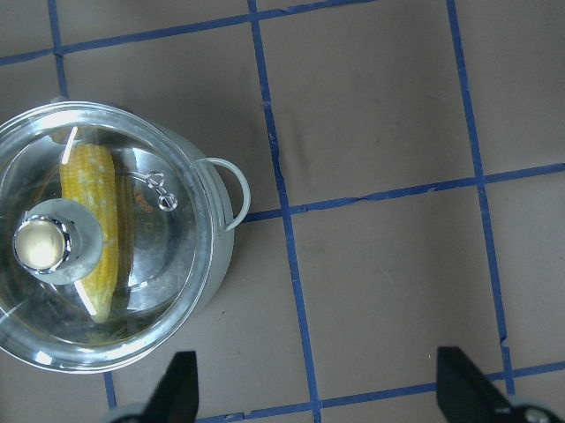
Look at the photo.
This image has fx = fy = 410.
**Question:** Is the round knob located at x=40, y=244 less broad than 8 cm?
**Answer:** Yes

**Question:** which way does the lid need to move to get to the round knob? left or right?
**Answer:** Left

